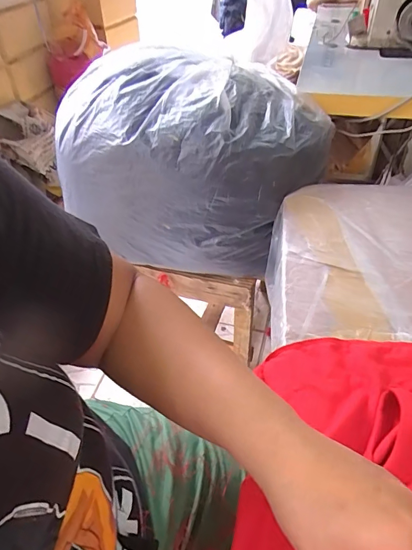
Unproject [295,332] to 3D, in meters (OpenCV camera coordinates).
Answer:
(0.098, 0.064, 0.439)

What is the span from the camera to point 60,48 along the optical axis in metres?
1.51

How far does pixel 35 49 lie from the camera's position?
1.45 metres

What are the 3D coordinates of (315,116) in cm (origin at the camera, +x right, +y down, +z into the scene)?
(18.8, -27.1, 68.1)

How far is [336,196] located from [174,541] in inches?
20.94

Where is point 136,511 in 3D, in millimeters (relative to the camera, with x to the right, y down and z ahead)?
(-57, 194, 327)

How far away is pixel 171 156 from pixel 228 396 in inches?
18.34

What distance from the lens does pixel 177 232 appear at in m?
0.72

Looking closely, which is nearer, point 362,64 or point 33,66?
point 362,64

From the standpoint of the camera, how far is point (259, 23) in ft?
2.59

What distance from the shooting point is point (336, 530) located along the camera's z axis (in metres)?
0.20

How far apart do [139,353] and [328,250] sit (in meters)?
0.35

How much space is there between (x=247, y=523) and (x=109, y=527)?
0.342 ft

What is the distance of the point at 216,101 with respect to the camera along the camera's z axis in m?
0.64

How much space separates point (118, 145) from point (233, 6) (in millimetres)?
1535

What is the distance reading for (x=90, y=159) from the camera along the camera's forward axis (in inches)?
27.62

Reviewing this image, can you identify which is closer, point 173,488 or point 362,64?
point 173,488

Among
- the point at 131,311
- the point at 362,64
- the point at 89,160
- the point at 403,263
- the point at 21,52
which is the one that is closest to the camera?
the point at 131,311

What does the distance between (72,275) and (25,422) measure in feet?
0.28

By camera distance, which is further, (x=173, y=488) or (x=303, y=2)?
(x=303, y=2)

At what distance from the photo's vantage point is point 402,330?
0.44 m

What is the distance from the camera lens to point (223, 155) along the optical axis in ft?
2.08

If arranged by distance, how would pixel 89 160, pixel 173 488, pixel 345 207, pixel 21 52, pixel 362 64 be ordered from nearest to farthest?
pixel 173 488
pixel 345 207
pixel 89 160
pixel 362 64
pixel 21 52
